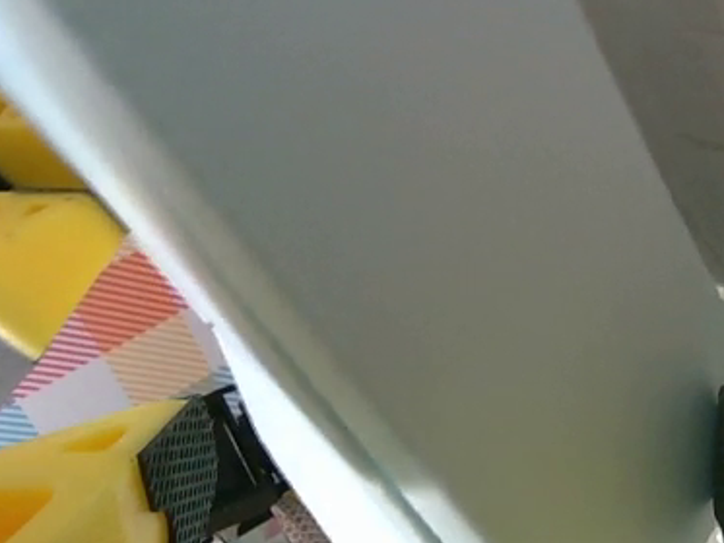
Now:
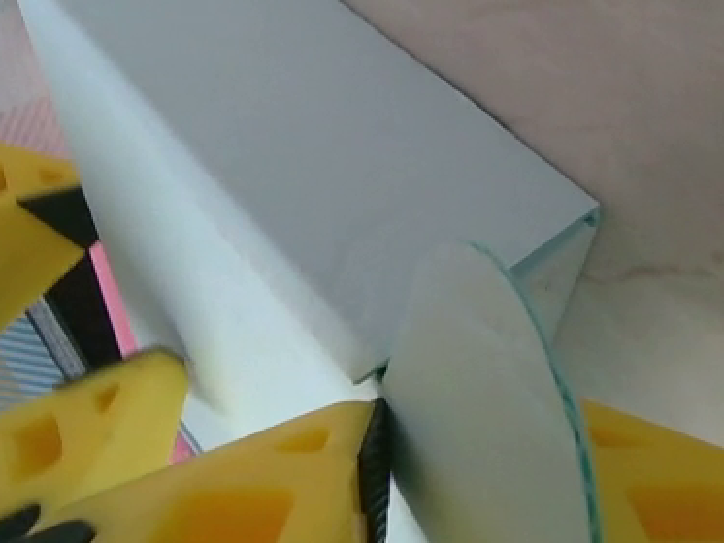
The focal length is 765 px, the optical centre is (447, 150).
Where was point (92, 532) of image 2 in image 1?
on the gripper
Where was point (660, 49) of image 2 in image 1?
out of view
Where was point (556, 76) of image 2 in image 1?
out of view
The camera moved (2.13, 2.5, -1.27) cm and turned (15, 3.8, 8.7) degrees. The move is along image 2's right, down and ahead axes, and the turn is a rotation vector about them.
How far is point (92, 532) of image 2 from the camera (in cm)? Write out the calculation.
In image 1: it moves with the camera, so can't triangulate
Depth by eye ~ 6.1 cm
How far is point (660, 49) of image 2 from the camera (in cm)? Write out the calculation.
In image 1: out of view, so can't triangulate
Depth by eye ~ 8.8 cm
